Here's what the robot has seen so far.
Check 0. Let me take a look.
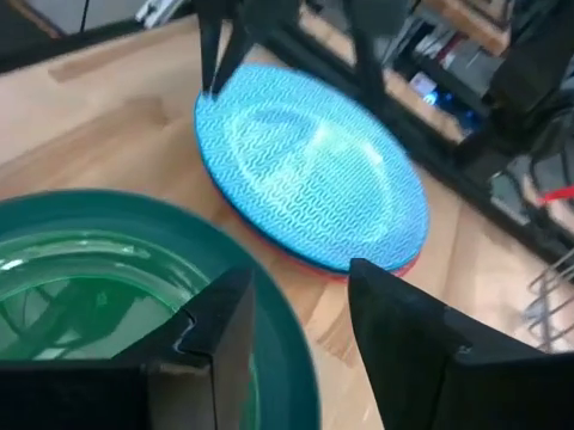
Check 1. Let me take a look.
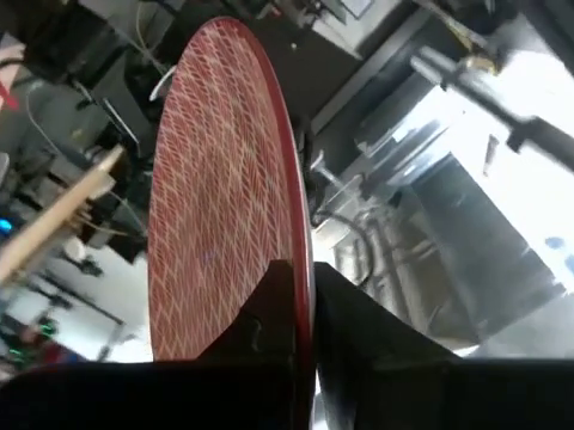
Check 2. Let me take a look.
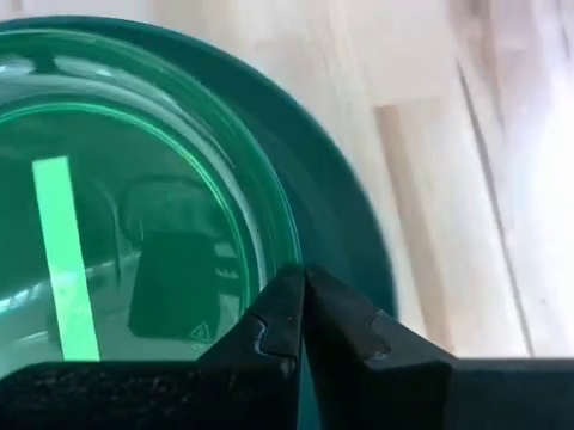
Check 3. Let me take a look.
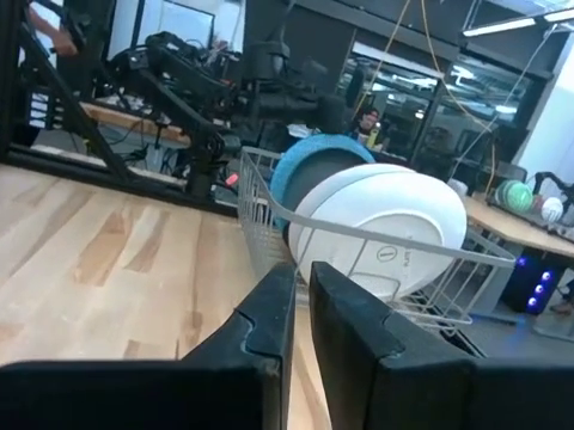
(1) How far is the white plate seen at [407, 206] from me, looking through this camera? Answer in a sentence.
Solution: The photo places the white plate seen at [407, 206] at a depth of 43.5 centimeters.
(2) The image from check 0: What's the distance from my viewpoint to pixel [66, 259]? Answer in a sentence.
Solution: Looking through the camera, pixel [66, 259] is about 18.8 centimeters away.
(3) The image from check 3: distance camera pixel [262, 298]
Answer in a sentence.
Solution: Looking through the camera, pixel [262, 298] is about 8.1 centimeters away.
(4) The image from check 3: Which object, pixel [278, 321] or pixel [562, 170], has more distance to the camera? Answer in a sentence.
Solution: Of the pair pixel [278, 321] and pixel [562, 170], the one farther out is pixel [562, 170].
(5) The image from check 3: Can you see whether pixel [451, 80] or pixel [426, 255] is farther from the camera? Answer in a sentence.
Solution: Looking at pixel [451, 80] and pixel [426, 255], the one further back is pixel [451, 80].
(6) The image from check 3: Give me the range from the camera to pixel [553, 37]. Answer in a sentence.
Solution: The camera is separated from pixel [553, 37] by 457.1 centimeters.
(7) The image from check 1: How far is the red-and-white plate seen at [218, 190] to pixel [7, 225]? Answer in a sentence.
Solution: The Euclidean distance from the red-and-white plate seen at [218, 190] to pixel [7, 225] measures 361.2 centimeters.
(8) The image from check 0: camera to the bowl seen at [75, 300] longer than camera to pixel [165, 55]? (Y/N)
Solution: N
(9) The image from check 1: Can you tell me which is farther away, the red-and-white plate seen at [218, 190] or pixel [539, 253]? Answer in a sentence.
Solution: Between the red-and-white plate seen at [218, 190] and pixel [539, 253], the more distant from the lens is pixel [539, 253].
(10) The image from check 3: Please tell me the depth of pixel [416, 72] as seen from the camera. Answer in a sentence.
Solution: The camera sees pixel [416, 72] at a depth of 446.0 centimeters.
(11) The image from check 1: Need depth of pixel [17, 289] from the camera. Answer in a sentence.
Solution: Measured from the camera, pixel [17, 289] is 311.6 centimeters away.
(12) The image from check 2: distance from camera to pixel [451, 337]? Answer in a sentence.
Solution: The camera sees pixel [451, 337] at a depth of 16.9 centimeters.
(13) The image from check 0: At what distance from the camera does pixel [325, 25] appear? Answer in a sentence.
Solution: Pixel [325, 25] is at a depth of 55.0 centimeters.
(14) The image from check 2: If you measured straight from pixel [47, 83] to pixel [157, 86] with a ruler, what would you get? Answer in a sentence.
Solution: Pixel [157, 86] lies at a distance from pixel [47, 83] of about 3.6 centimeters.
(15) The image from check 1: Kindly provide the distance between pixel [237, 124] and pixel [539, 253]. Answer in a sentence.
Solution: Pixel [237, 124] and pixel [539, 253] are 211.8 centimeters apart.
